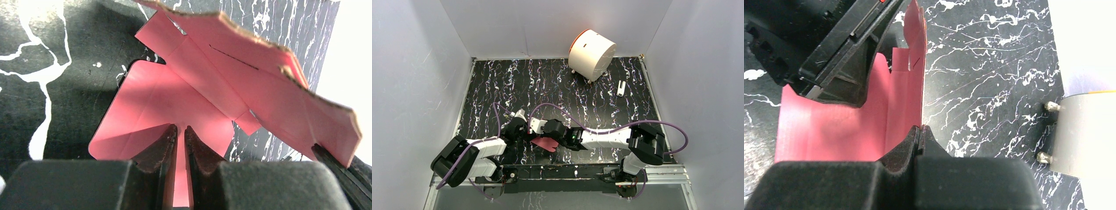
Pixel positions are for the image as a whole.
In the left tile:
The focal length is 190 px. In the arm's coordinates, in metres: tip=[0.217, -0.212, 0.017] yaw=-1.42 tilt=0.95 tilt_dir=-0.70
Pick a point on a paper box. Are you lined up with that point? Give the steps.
Paper box: pixel (162, 100)
Spot straight below the gripper: (177, 128)
Error right in the picture ≈ -0.013 m
Error up in the picture ≈ 0.025 m
Picture right, in the arm's axes = (cos(yaw), sin(yaw)) = (cos(-1.42), sin(-1.42)) = (0.150, -0.989)
Picture up, in the arm's axes = (-sin(yaw), cos(yaw)) = (0.989, 0.150)
Move = error right × picture right + error up × picture up = -0.013 × (0.150, -0.989) + 0.025 × (0.989, 0.150) = (0.023, 0.017) m
New position = tip + move = (0.217, -0.212) + (0.023, 0.017) = (0.240, -0.195) m
Length of the move = √(0.023² + 0.017²) = 0.029 m
Lined up (within 0.02 m)? 0.029 ≥ 0.02, so no
